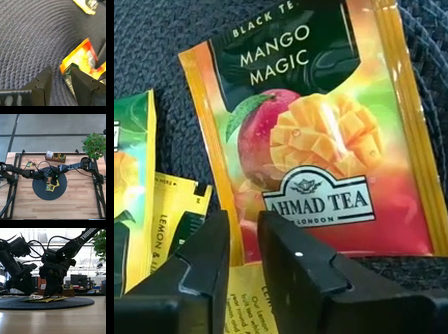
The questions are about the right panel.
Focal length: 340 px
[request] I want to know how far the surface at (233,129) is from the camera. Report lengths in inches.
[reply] From the viewpoint of this photo, the surface at (233,129) is 4.4 inches away.
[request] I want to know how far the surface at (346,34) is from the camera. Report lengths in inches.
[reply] From the viewpoint of this photo, the surface at (346,34) is 4.1 inches away.
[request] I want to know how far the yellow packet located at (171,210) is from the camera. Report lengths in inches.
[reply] From the viewpoint of this photo, the yellow packet located at (171,210) is 4.7 inches away.
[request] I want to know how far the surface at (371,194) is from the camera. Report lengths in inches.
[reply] From the viewpoint of this photo, the surface at (371,194) is 4.0 inches away.
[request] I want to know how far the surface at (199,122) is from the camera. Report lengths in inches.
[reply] From the viewpoint of this photo, the surface at (199,122) is 4.6 inches away.
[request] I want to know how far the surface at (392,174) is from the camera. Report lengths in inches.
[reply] From the viewpoint of this photo, the surface at (392,174) is 4.0 inches away.
